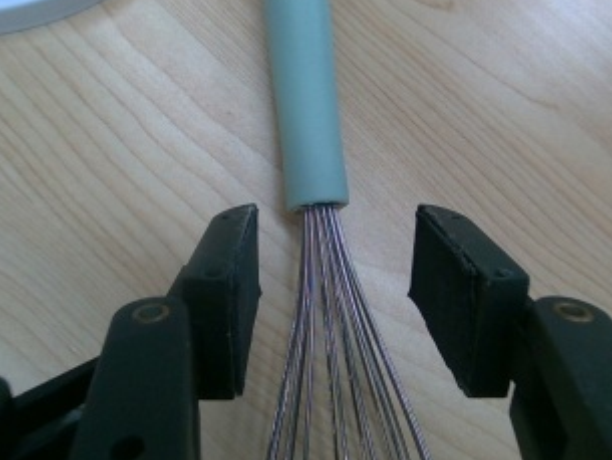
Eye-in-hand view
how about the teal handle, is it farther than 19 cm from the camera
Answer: Nope
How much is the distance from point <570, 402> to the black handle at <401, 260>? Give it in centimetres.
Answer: I don't see the black handle anywhere in the frame.
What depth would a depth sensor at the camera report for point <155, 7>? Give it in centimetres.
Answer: Estimated at 17.1 cm.
